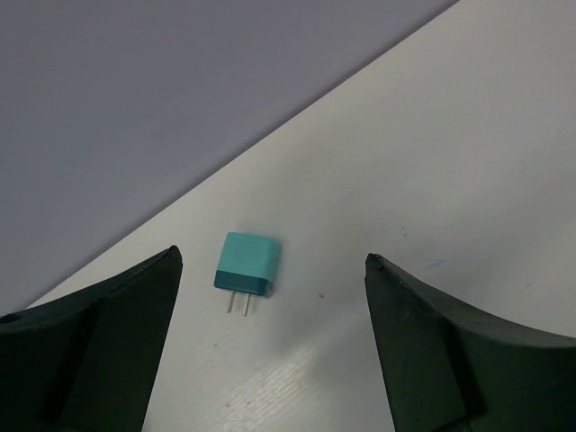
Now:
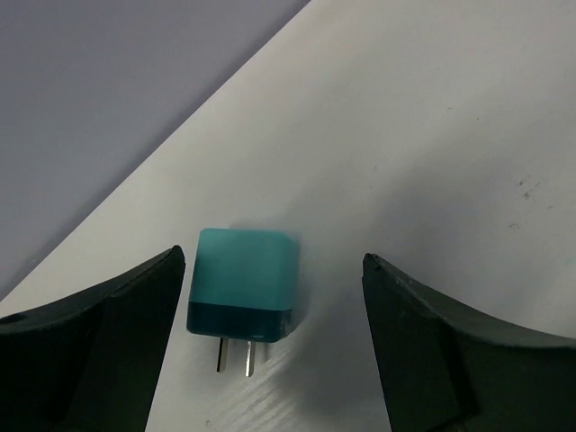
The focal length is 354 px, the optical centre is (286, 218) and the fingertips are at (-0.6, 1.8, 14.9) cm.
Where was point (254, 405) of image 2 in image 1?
[247, 337]
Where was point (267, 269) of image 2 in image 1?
[263, 256]
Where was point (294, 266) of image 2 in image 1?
[278, 258]
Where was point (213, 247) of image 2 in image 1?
[234, 241]
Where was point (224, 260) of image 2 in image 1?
[239, 249]
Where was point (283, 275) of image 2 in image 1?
[271, 261]
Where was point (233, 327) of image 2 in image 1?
[240, 285]
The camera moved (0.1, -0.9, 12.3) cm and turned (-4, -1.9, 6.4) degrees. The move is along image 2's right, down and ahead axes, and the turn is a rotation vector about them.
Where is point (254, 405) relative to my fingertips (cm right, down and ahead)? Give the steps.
In image 1: (247, 337)
Lens distortion: small
Without the rotation = (247, 337) rotated by (4, 1.9, -6.4) degrees = (271, 313)
Disparity in y = 313 - 405 = -92 px
Pixels from centre = 313 - 218 = 95 px
Depth = (focal length * move down - pixels from centre * move ahead) / disparity = (354 * (-0.9) - 95 * 12.3) / (-92) = (-318.6 - 1168.5) / (-92) = -1487.1 / (-92) = 16.2 cm
Right of the camera = (x - centre x) * depth / focal length = (254 - 286) * 16.2 / 354 = -1.5 cm
Down from the camera = (y - centre y) * depth / focal length = (405 - 218) * 16.2 / 354 = 8.6 cm
From the fingertips = (right, down, depth) - fingertips = (-1.5, 8.6, 16.2) - (-0.6, 1.8, 14.9) = (-0.9, 6.8, 1.3) cm
Would the fingertips close on that exact spot? no
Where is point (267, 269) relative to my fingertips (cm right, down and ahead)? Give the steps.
In image 1: (263, 256)
Lens distortion: small
Without the rotation = (263, 256) rotated by (4, 1.9, -6.4) degrees = (278, 233)
Disparity in y = 233 - 269 = -36 px
Pixels from centre = 233 - 218 = 15 px
Depth = (focal length * move down - pixels from centre * move ahead) / disparity = (354 * (-0.9) - 15 * 12.3) / (-36) = (-318.6 - 184.5) / (-36) = -503.1 / (-36) = 14.0 cm
Right of the camera = (x - centre x) * depth / focal length = (267 - 286) * 14.0 / 354 = -0.8 cm
Down from the camera = (y - centre y) * depth / focal length = (269 - 218) * 14.0 / 354 = 2.0 cm
From the fingertips = (right, down, depth) - fingertips = (-0.8, 2.0, 14.0) - (-0.6, 1.8, 14.9) = (-0.2, 0.2, -0.9) cm
Would the fingertips close on that exact spot? yes
